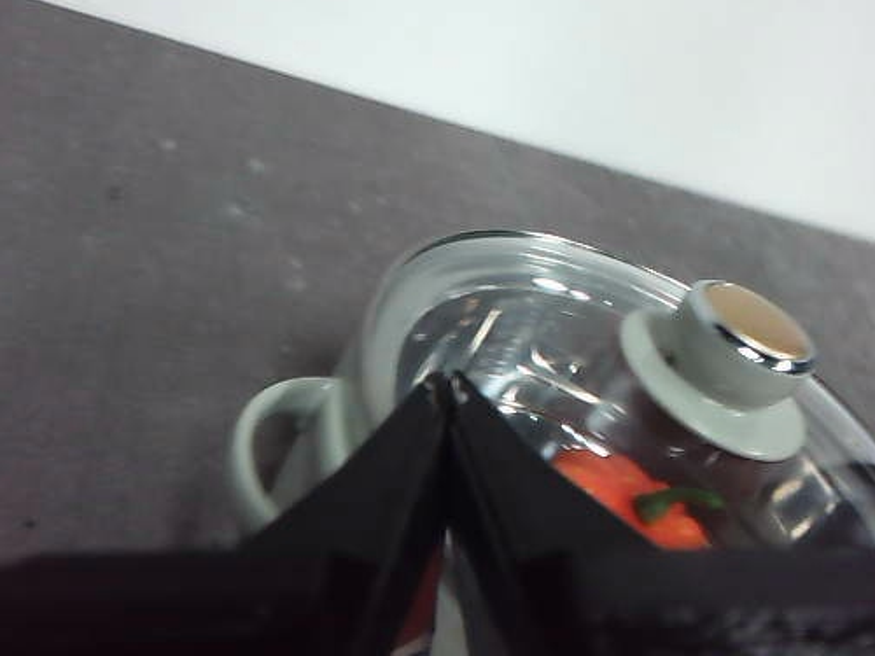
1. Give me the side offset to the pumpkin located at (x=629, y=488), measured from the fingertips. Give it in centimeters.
right: 7.3
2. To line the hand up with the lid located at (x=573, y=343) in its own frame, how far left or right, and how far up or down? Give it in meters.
right: 0.061; down: 0.109
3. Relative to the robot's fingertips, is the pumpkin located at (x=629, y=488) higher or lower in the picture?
lower
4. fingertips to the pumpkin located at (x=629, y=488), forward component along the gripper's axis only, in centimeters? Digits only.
14.8
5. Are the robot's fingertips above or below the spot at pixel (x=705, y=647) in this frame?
above
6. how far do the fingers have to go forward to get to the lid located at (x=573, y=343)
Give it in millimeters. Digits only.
222
